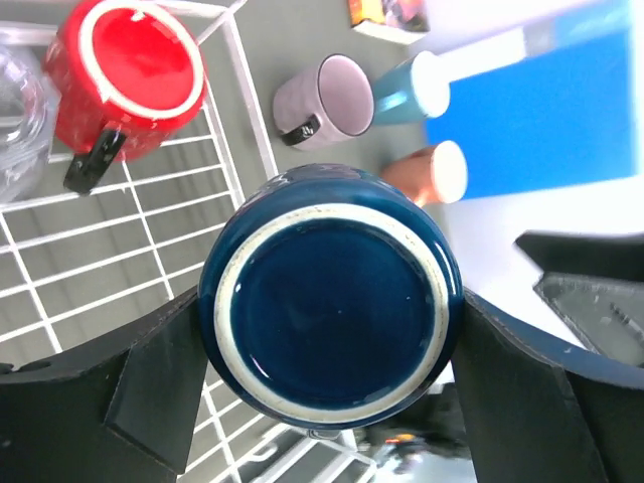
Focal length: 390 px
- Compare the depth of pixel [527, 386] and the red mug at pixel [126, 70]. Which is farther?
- Comparing the red mug at pixel [126, 70] and pixel [527, 386], the more distant object is the red mug at pixel [126, 70].
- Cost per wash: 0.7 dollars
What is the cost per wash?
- 0.7 dollars
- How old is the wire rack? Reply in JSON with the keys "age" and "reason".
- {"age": null, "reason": "The photo can't show how old the rack is."}
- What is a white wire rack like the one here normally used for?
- It is normally used for holding washed dishes while they drain and dry.
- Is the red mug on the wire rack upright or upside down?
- It isn't standing upright; its base is facing the camera.
